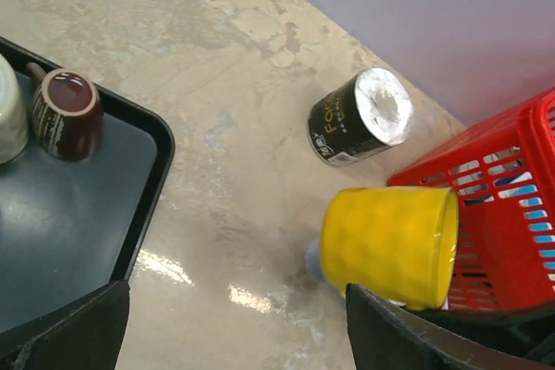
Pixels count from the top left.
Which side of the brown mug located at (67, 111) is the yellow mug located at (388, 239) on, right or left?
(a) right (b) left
a

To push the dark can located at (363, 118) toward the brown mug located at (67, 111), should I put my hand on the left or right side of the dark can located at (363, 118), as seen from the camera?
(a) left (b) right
b

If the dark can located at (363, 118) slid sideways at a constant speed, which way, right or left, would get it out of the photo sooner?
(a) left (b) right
b

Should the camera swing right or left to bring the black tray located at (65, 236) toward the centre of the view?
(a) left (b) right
a

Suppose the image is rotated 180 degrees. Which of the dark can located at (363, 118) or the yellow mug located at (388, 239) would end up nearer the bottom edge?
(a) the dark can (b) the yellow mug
a

